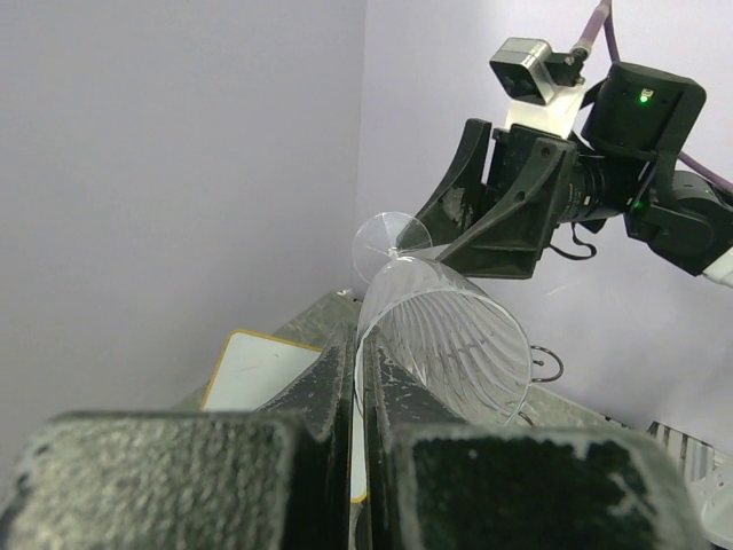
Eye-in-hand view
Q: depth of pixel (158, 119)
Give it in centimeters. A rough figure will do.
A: 59 centimeters
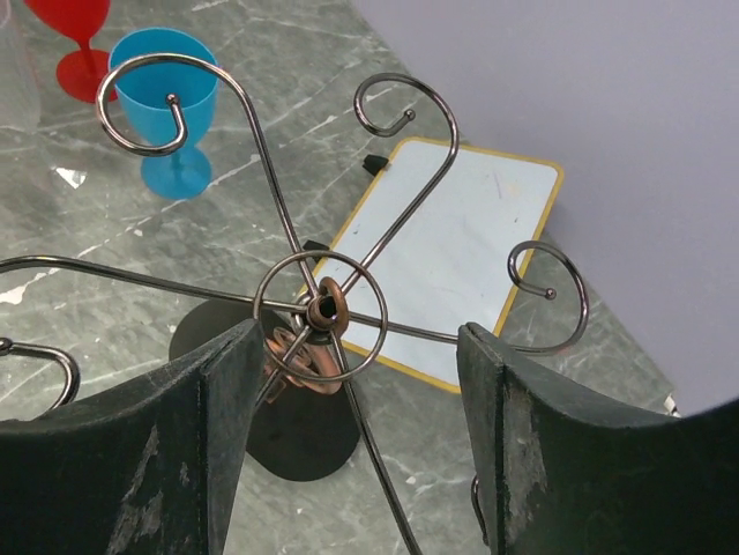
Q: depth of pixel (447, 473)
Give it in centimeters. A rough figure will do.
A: 51 centimeters
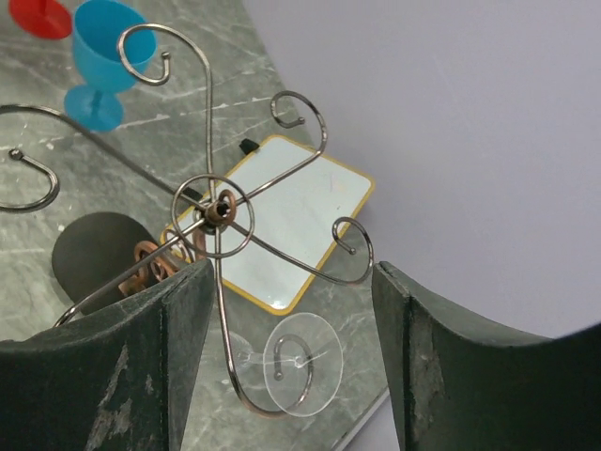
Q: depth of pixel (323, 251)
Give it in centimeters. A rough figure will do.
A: 52 centimeters
